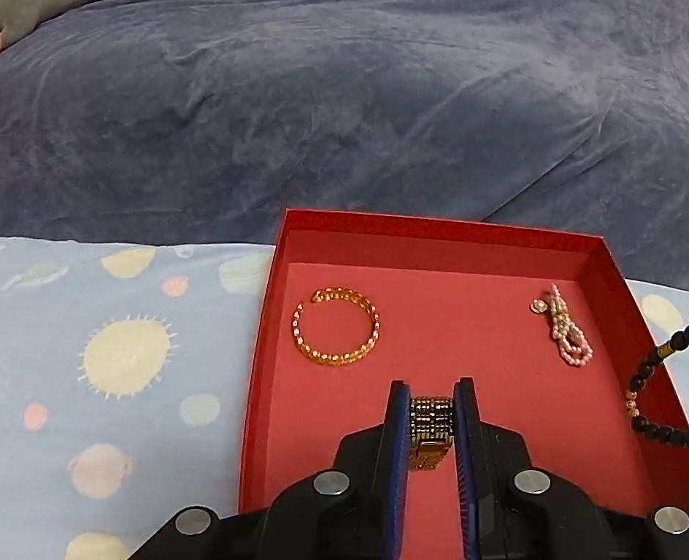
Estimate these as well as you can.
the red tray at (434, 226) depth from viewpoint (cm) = 30.9
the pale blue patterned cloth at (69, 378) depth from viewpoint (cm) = 25.2
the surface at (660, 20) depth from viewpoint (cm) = 85.0
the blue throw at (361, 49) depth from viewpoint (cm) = 66.8
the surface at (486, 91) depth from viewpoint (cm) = 65.6
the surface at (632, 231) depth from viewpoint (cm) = 73.9
